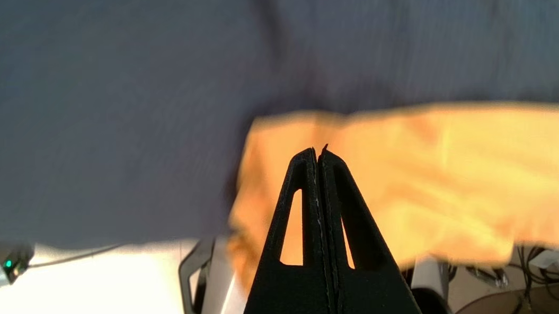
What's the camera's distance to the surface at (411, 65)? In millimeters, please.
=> 182
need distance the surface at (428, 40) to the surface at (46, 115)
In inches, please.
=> 7.3
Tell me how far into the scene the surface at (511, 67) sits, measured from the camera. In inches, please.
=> 7.8
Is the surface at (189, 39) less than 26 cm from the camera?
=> yep
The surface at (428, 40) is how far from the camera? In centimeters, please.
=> 18.0
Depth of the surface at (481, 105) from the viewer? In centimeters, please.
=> 20.1
